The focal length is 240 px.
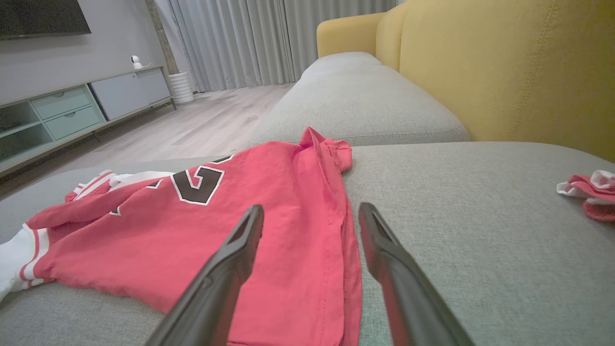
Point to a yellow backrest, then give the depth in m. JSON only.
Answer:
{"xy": [504, 72], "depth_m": 0.458}

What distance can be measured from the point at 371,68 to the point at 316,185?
114.2 centimetres

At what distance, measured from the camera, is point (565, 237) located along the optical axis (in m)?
0.187

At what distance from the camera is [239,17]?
10.129ft

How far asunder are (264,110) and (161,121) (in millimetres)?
1105

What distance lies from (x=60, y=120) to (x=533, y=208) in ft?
8.193

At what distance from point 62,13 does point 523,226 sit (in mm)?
3126

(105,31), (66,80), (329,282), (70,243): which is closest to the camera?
(329,282)

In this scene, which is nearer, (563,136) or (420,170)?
(420,170)

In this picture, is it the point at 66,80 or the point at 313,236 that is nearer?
the point at 313,236

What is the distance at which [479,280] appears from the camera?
0.545ft

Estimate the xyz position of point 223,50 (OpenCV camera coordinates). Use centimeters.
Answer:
(-121.2, -203.5, 334.4)

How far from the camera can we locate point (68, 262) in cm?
21.3

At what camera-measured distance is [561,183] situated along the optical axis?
231 mm

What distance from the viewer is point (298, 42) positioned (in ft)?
10.385

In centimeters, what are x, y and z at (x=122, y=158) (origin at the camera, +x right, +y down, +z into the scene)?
(-128.3, -23.2, 160.6)

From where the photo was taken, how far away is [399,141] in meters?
0.527

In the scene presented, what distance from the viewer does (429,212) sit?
0.750ft

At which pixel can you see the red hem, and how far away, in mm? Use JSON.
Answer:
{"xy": [333, 270], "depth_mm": 177}
